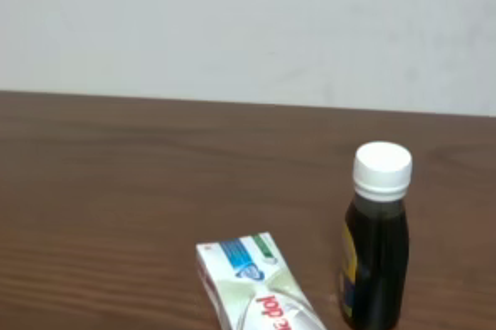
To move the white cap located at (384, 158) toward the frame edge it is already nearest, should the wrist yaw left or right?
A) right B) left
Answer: B
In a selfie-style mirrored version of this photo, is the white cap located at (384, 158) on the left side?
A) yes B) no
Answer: A
